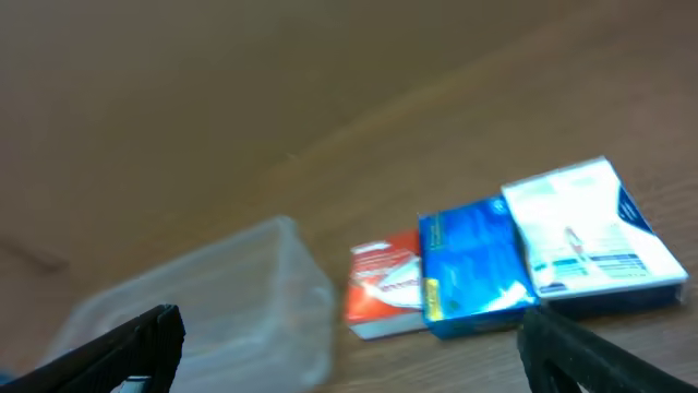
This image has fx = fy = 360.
- How far in front of the end effector tip, along its axis, is the container at <248, 287>? Answer in inches. Roughly is fine. Reply in plain English.
- In the pointing direction, the distance still to close between the jaws and the container at <248, 287> is 10 inches.
- How far in front of the end effector tip, along its axis, is the blue box at <478, 288>? Answer in inches. Roughly is fine. Reply in plain English.
- In the pointing direction, the distance still to close between the jaws and the blue box at <478, 288> is 5 inches.
- How far in front of the end effector tip, along its axis, is the white-and-blue box at <604, 268>? Answer in inches. Roughly is fine. Reply in plain English.
- In the pointing direction, the distance still to close between the jaws and the white-and-blue box at <604, 268> is 4 inches.
- How far to the left or right of where the gripper is pointing is the container at <248, 287>? Answer in inches. Roughly is fine. Reply in plain English.
- The arm's lateral step to align the jaws with the container at <248, 287> is 4 inches left.
